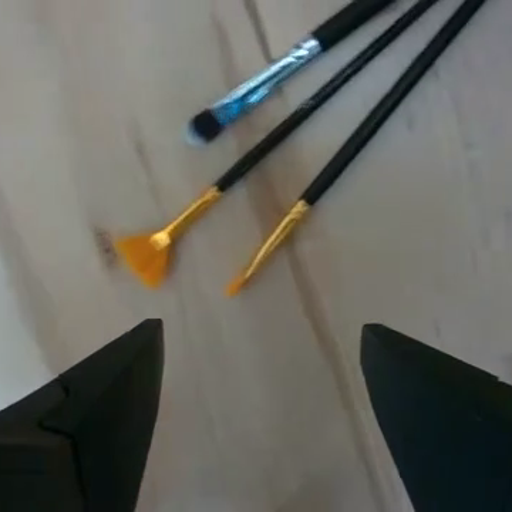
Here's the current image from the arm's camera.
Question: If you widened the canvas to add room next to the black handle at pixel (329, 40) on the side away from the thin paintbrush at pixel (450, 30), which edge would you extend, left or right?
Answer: left

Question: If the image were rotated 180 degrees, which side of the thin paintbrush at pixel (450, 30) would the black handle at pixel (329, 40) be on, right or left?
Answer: right

